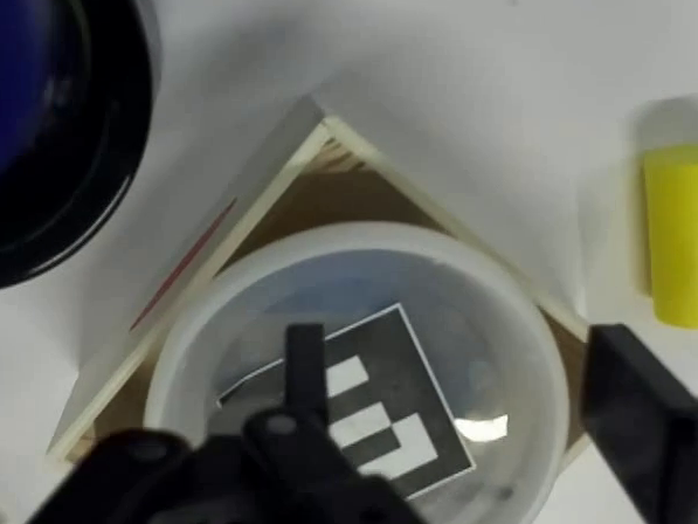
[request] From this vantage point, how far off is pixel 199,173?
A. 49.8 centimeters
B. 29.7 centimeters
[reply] B
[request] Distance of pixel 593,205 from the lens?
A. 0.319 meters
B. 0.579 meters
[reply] A
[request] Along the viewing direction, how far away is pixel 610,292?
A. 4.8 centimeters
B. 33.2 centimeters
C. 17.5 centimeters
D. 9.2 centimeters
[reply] B
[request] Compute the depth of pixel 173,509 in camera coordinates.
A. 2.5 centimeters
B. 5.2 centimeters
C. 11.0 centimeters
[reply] C
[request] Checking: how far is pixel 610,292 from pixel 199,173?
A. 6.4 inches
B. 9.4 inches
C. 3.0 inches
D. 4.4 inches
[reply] A
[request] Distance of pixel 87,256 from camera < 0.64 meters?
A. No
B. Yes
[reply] B
